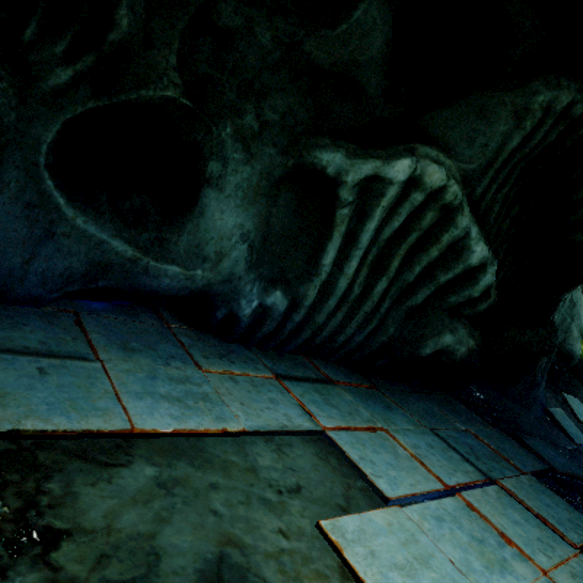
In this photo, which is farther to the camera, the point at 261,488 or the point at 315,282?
the point at 315,282

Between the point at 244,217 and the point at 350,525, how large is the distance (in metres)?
2.68

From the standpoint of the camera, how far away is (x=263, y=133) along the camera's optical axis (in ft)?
14.5

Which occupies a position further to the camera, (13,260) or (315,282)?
(315,282)

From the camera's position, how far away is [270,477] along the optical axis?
3.04 m

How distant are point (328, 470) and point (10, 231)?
283 cm

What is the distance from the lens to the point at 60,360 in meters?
3.22

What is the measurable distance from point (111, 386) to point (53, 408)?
0.46m

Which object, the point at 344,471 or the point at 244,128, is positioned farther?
the point at 244,128

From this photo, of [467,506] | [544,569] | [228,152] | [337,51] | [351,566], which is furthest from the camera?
[337,51]

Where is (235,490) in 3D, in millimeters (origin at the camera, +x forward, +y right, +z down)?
(2783, -306, 1139)

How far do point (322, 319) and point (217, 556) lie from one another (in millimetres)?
2782

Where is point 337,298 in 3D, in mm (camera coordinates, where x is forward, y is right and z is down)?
(4723, 487, 58)

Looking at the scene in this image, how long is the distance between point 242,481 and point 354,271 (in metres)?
2.44

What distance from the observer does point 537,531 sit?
3.68 m

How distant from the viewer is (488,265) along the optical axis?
4.66 m

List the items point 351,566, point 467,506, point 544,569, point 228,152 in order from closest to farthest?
point 351,566, point 544,569, point 467,506, point 228,152

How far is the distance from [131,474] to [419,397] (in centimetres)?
410

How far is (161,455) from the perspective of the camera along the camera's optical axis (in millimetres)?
2817

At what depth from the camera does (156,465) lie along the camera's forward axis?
8.93 ft

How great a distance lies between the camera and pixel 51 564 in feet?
6.41

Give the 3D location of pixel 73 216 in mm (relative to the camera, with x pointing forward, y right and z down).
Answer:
(3637, -1594, -568)

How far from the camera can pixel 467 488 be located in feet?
13.2
